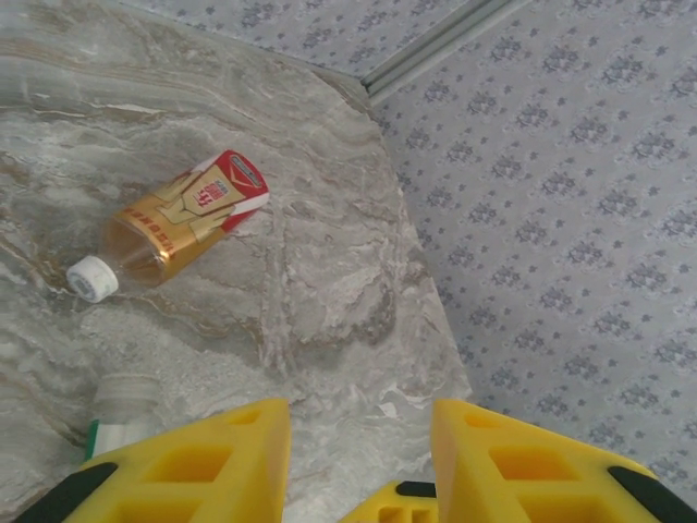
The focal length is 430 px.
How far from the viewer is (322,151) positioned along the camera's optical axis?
60.9cm

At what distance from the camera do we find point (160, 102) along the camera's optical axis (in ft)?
1.402

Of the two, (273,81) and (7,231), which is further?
(273,81)

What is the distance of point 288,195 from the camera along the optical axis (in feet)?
1.732

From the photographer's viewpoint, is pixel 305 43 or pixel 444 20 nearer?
pixel 305 43

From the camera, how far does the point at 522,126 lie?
0.681 meters

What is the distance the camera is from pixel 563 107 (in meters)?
0.642

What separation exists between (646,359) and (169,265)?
666mm

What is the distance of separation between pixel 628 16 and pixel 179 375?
0.712m

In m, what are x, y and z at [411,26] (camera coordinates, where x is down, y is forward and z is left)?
(-0.379, 0.684, -0.092)

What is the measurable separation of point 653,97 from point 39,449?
2.514 feet

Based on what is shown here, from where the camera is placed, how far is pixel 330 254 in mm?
555

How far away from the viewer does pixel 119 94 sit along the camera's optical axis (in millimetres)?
396

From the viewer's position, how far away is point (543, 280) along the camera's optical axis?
2.289 feet

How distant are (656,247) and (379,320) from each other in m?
0.407

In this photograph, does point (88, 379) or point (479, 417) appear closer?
point (479, 417)

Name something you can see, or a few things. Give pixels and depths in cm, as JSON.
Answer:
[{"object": "amber-filled bottle", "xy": [186, 223], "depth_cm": 33.5}]

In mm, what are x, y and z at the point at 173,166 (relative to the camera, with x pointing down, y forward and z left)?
(-94, 418, 177)
